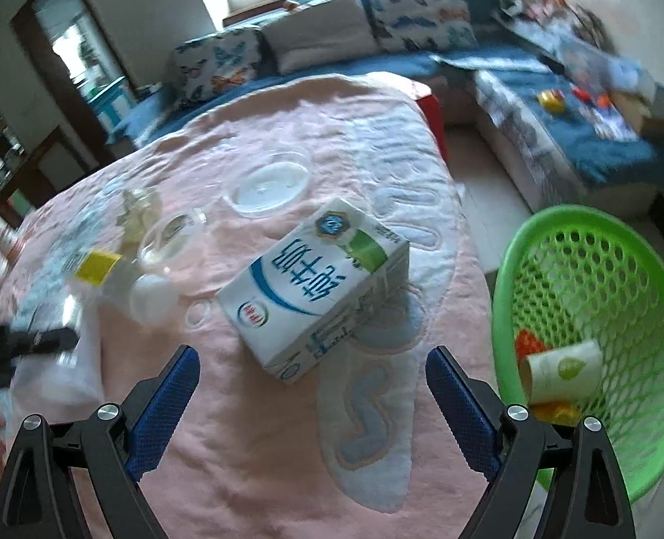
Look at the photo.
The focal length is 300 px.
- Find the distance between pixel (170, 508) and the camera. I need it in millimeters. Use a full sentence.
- Pixel (170, 508) appears at a camera distance of 134 mm.
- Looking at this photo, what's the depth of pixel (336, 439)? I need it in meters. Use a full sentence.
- Looking through the camera, pixel (336, 439) is about 0.15 m away.
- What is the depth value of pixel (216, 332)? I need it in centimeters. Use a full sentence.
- Seen from the camera, pixel (216, 332) lies at a depth of 21 cm.
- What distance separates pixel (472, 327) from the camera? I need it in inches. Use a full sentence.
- From where the picture was taken, pixel (472, 327) is about 7 in away.
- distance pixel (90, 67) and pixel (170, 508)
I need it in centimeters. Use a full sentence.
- The real-world distance between pixel (90, 67) and pixel (170, 508) is approximately 457 cm.
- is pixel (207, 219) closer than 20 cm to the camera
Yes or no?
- no
